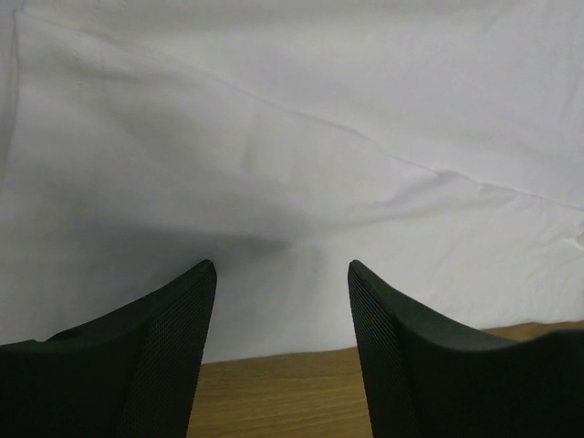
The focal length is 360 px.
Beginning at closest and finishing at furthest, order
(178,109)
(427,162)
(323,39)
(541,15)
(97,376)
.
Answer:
(97,376), (178,109), (323,39), (427,162), (541,15)

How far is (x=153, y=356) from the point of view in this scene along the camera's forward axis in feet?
0.281

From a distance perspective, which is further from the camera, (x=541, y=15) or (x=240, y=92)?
(x=541, y=15)

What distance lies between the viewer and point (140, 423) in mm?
79

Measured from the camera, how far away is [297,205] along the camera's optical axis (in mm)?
165

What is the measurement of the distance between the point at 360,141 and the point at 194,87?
83 mm

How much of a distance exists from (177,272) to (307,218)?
6.3 centimetres

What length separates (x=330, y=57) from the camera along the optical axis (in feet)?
0.513

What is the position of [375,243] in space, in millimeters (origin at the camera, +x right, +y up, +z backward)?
(45, -11, -196)

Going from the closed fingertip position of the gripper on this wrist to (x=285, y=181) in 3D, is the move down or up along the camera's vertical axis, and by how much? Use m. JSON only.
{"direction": "up", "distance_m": 0.037}

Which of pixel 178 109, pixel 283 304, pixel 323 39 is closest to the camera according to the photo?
pixel 178 109

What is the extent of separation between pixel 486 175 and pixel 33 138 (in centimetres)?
24.3

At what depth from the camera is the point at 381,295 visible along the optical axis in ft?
0.338

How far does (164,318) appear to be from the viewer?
9.3cm

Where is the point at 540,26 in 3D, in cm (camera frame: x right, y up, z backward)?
(16.0, 12.8, -23.0)

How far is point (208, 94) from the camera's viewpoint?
0.134 metres

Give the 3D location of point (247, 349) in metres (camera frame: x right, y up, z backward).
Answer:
(-0.022, -0.060, -0.170)

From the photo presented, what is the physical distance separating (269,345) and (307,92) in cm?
12.0

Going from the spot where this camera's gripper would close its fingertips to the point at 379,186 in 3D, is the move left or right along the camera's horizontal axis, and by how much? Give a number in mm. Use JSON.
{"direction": "right", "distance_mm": 51}

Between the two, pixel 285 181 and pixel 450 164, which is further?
pixel 450 164

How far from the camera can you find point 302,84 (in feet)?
0.501

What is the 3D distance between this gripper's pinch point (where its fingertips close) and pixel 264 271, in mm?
17

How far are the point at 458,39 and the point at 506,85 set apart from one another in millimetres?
56

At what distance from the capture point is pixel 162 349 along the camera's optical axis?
91mm

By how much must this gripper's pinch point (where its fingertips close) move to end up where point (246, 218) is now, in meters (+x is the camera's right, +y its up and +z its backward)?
(-0.014, 0.021, -0.004)

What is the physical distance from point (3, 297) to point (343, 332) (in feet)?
0.503

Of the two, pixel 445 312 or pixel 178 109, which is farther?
pixel 445 312
